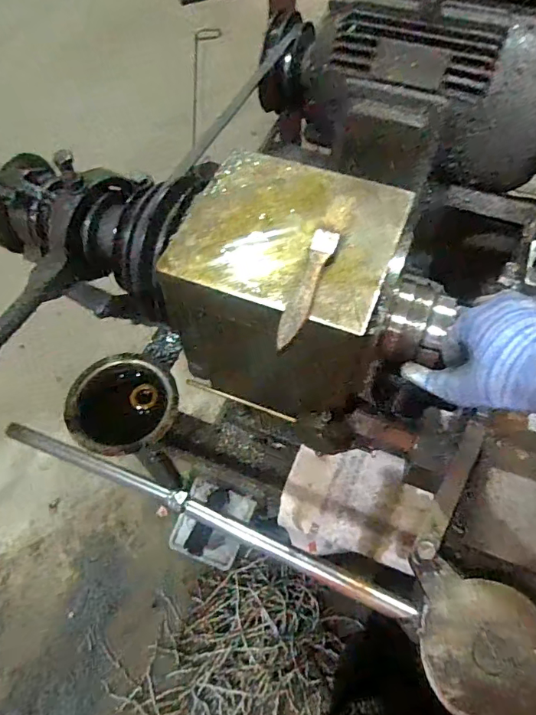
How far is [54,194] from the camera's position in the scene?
475 millimetres

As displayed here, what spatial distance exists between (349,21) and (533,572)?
612mm

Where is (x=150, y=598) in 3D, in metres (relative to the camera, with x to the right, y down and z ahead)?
(-0.288, 0.591, 1.192)

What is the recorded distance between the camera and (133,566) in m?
1.234

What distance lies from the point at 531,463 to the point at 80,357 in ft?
5.342

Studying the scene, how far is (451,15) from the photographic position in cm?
56.8

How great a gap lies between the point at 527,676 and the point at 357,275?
0.320 metres

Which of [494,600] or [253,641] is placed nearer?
[494,600]

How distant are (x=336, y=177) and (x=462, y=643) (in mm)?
389

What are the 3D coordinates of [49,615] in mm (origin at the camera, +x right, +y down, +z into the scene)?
(-542, 641, 1205)

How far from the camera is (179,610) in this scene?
46.04 inches

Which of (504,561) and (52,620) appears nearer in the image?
(504,561)

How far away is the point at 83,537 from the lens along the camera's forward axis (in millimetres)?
1272

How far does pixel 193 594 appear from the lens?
117.8 cm

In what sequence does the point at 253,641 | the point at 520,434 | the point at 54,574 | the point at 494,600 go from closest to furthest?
the point at 494,600 < the point at 520,434 < the point at 253,641 < the point at 54,574

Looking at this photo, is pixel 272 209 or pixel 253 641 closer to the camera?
pixel 272 209

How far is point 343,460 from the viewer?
579 millimetres

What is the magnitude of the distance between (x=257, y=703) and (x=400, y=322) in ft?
3.393

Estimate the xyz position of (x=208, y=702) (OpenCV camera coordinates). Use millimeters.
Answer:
(-131, 763, 1076)

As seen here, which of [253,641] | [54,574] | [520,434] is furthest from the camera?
[54,574]

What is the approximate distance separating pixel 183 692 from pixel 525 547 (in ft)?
3.263

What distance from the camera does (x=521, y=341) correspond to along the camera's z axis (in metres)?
0.342

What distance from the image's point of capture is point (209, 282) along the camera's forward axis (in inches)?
14.80
